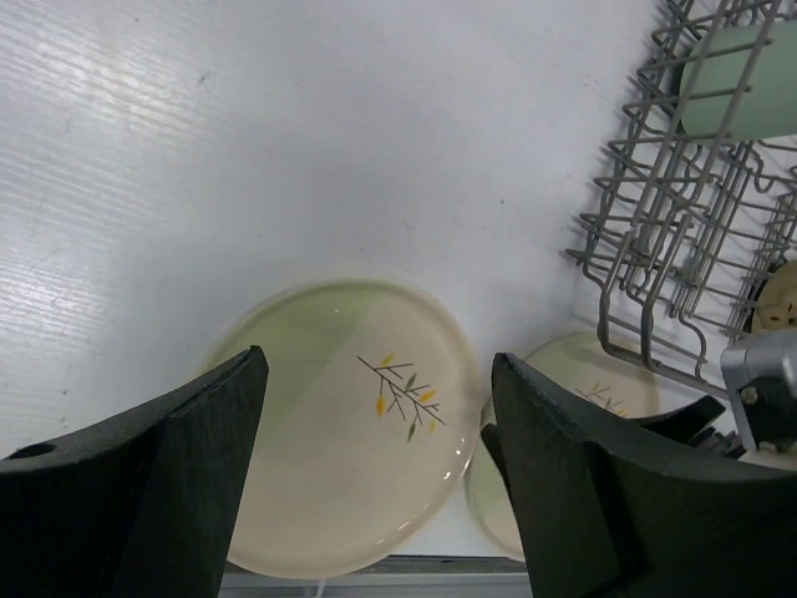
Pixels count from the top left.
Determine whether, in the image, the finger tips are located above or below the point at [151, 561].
In the image, the finger tips are above the point at [151, 561].
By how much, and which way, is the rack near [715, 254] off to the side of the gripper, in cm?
Estimate: 30.7 centimetres to the right.
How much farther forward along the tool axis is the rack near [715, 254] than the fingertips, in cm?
Still 25.1 centimetres.
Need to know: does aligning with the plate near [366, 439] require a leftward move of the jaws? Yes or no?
yes
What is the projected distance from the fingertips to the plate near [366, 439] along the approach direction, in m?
0.064 metres or so.
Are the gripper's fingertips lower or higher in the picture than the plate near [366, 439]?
In the picture, the gripper's fingertips appear higher than the plate near [366, 439].
